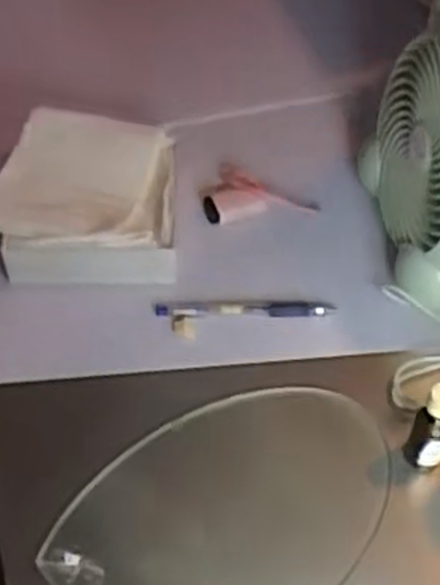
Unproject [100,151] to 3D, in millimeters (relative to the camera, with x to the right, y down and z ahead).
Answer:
(-98, -116, 777)

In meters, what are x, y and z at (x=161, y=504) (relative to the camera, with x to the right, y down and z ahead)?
(-0.037, 0.136, 0.600)

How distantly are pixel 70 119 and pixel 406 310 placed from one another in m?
0.32

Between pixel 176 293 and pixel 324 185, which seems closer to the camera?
pixel 176 293

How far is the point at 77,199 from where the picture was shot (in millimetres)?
751

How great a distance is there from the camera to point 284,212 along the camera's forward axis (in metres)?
0.77

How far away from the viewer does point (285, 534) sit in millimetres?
588

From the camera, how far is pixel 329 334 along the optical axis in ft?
2.29

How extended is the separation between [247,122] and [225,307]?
25.6 cm

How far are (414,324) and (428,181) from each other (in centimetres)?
10.9

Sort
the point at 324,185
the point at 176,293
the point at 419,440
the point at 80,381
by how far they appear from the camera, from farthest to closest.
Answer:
the point at 324,185, the point at 176,293, the point at 80,381, the point at 419,440

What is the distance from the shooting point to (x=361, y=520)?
0.59 metres

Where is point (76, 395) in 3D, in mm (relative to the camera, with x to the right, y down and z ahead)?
(-101, 72, 666)

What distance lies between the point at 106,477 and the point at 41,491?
0.137 ft

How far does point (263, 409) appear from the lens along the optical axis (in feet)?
2.13

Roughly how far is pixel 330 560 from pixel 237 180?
0.35 metres

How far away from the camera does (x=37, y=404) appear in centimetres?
66.4

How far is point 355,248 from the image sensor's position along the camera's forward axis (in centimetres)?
74.6

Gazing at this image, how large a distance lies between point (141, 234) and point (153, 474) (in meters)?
0.19

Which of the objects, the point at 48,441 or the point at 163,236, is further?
the point at 163,236

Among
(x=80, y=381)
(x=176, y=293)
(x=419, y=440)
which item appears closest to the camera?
(x=419, y=440)

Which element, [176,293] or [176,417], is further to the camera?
[176,293]

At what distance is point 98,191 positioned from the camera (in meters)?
0.76
